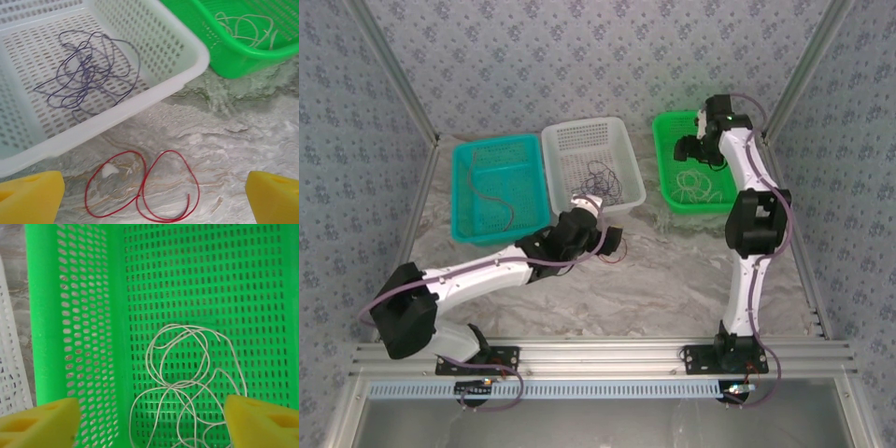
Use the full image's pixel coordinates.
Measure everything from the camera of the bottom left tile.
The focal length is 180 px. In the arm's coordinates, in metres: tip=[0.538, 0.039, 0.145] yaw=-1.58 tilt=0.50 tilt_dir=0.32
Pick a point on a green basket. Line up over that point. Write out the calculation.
Green basket: at (42, 317)
Where the gripper would land: (169, 370)
Offset right in the picture ≈ -0.084 m
Offset up in the picture ≈ 0.052 m
Picture right, in the arm's axes = (cos(yaw), sin(yaw)) = (cos(-1.58), sin(-1.58)) = (-0.009, -1.000)
Picture up, in the arm's axes = (-sin(yaw), cos(yaw)) = (1.000, -0.009)
Move = offset right × picture right + offset up × picture up = -0.084 × (-0.009, -1.000) + 0.052 × (1.000, -0.009) = (0.053, 0.084) m
Goal = tip + move = (0.538, 0.039) + (0.053, 0.084) = (0.591, 0.123) m
Distance to move = √(0.053² + 0.084²) = 0.099 m
Lined up before moving (within 0.02 m)? 0.099 ≥ 0.02, so no
